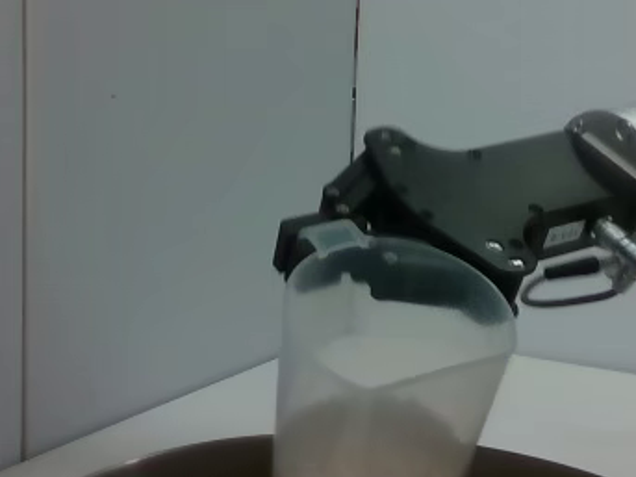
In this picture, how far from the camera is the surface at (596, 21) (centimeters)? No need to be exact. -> Roughly 87 centimeters from the viewpoint.
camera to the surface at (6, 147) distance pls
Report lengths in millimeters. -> The camera is 598 millimeters from the surface at (6, 147).
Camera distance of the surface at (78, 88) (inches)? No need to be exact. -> Somewhere near 25 inches.
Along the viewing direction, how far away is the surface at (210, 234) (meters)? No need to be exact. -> The surface at (210, 234) sits about 0.78 meters away.
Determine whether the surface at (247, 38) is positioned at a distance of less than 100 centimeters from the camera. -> yes
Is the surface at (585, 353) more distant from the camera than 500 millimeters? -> yes
